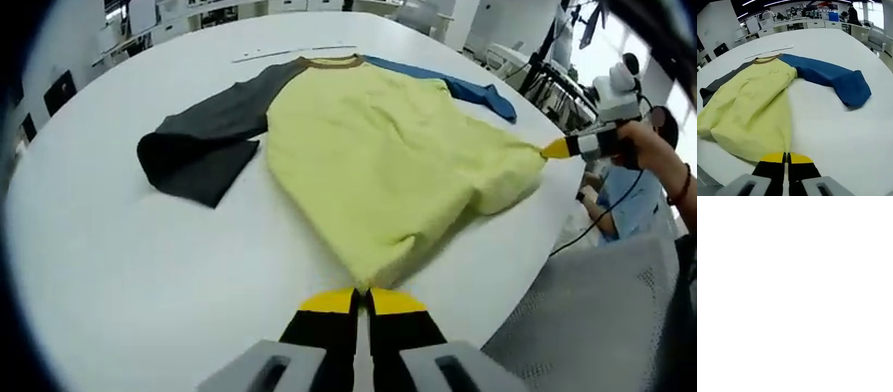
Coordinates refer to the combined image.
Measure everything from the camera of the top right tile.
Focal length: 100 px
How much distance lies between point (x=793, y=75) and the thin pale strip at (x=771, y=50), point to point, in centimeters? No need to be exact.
approx 32 cm
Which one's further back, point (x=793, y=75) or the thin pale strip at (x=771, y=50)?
That would be the thin pale strip at (x=771, y=50).
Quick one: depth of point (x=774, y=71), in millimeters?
Estimated at 308 mm.
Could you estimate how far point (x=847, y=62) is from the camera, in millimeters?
About 299 mm.
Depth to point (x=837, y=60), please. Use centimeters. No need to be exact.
About 32 cm from the camera.
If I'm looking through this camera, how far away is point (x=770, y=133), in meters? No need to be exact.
That's 0.15 m.
